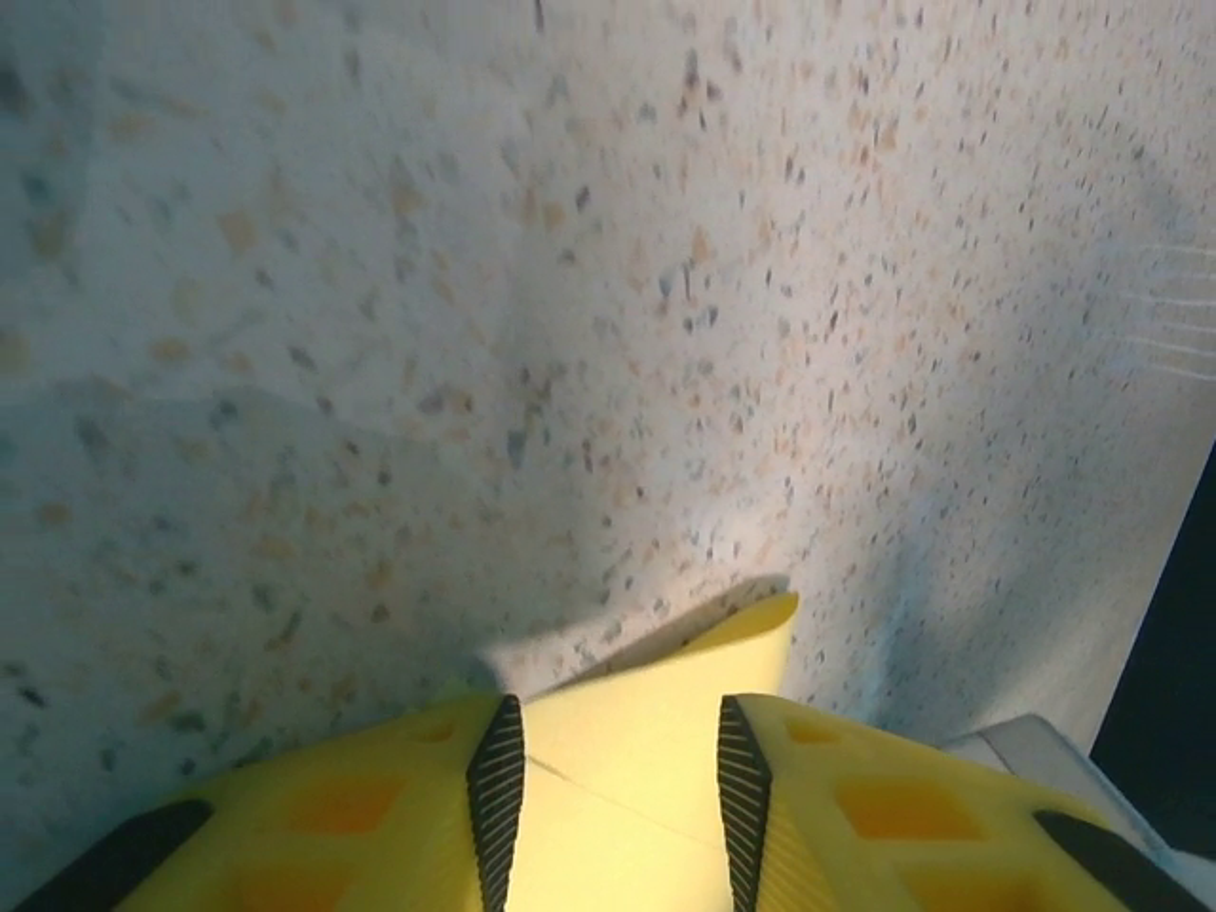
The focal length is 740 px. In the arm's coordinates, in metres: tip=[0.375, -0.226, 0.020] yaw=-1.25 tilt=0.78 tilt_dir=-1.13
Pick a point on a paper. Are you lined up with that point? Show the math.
Paper: pixel (656, 675)
Where the gripper would land if lowered vertically: (563, 686)
Gap right in the image ≈ 0.017 m
Gap up in the image ≈ -0.008 m
Image right, in the arm's axes = (cos(yaw), sin(yaw)) = (cos(-1.25), sin(-1.25)) = (0.315, -0.949)
Image up, in the arm's axes = (-sin(yaw), cos(yaw)) = (0.949, 0.315)
Move = gap right × image right + gap up × image up = 0.017 × (0.315, -0.949) + (-0.008) × (0.949, 0.315) = (-0.002, -0.019) m
Target = tip + move = (0.375, -0.226) + (-0.002, -0.019) = (0.373, -0.245) m
Length of the move = √((-0.002)² + (-0.019)²) = 0.019 m
Lined up (within 0.02 m)? 0.019 < 0.02, so yes
